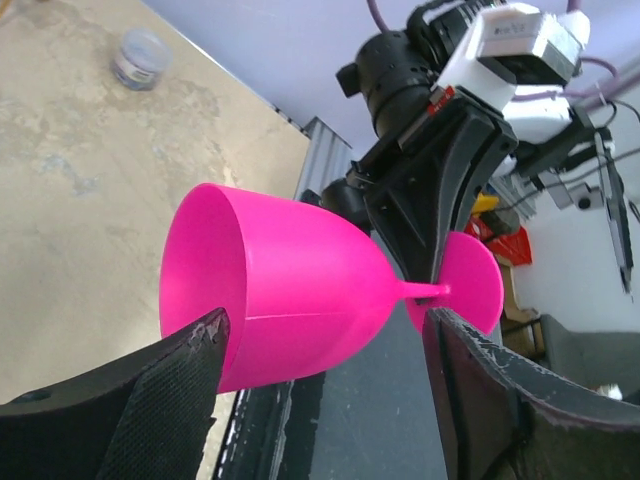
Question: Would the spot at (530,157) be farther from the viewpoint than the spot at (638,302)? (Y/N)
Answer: N

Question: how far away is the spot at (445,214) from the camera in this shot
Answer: 264 mm

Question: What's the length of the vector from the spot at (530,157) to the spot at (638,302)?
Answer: 2258 mm

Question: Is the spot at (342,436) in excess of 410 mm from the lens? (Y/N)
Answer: Y

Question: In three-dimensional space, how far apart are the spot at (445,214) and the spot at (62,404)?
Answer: 231 mm

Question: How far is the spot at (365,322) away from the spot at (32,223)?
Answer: 400 mm

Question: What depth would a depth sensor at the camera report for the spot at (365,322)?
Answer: 182 mm

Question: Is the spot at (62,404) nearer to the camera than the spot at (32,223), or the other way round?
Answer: The spot at (62,404)

